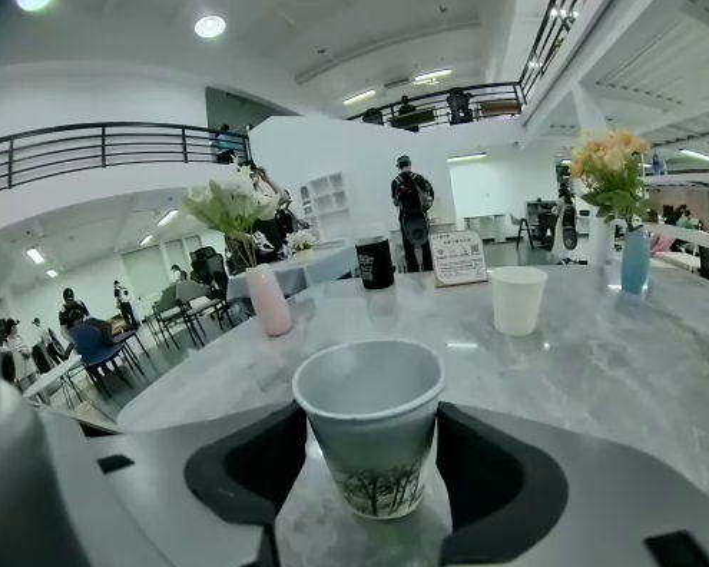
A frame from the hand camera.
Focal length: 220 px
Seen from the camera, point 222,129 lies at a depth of 390.6 centimeters.
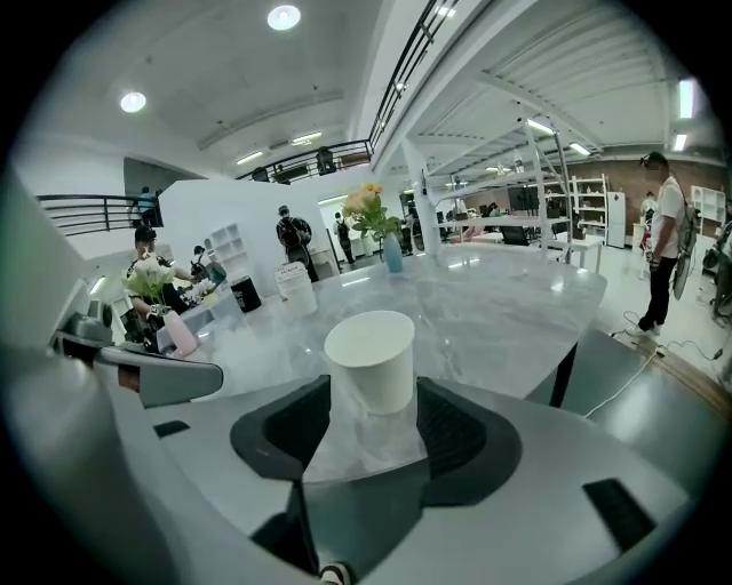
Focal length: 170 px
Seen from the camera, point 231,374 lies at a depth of 23.3 centimeters.
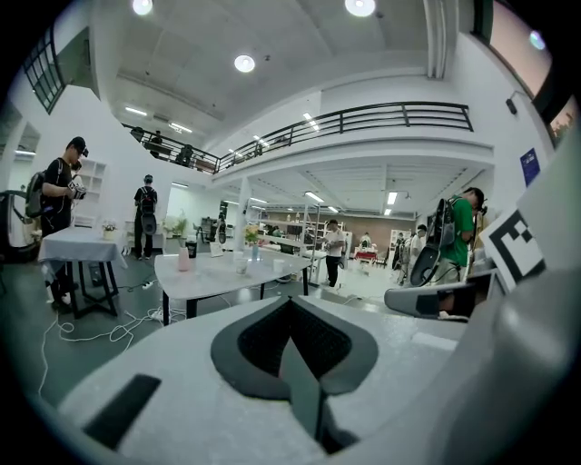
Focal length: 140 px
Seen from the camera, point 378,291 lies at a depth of 286.5 centimeters.
